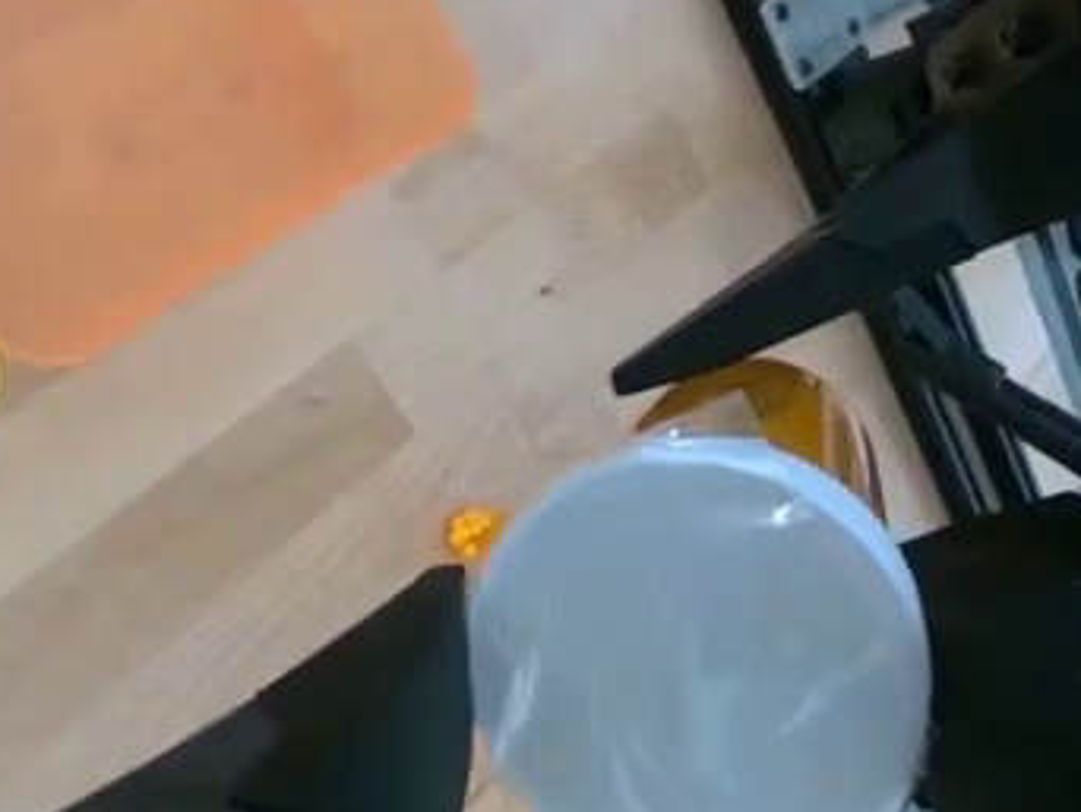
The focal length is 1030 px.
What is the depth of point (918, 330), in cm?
59.8
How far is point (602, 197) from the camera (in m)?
0.484
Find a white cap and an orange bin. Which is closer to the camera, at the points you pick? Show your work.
White cap: pixel (700, 636), depth ≈ 9.3 cm
Orange bin: pixel (109, 52), depth ≈ 34.8 cm
Comparison: 9.3 < 34.8
Closer to the camera: white cap
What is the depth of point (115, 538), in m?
0.349
